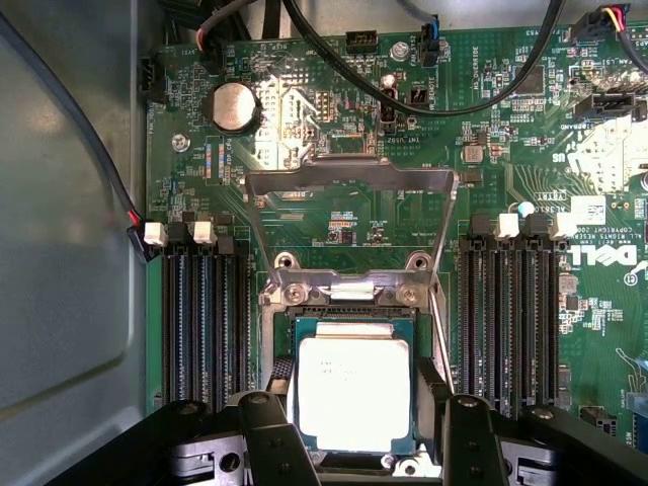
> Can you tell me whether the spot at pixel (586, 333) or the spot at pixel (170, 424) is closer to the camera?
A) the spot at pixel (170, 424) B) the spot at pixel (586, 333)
A
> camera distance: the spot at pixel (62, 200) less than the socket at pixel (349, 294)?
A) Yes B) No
A
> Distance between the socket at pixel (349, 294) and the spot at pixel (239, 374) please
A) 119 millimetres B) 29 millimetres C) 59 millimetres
C
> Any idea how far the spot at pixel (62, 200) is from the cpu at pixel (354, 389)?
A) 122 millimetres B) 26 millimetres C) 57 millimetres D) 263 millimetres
A
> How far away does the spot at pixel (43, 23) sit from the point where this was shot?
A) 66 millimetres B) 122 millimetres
B
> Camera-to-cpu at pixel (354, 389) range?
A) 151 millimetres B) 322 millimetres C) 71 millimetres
A
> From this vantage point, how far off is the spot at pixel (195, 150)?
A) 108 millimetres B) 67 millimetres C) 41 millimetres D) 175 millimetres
D
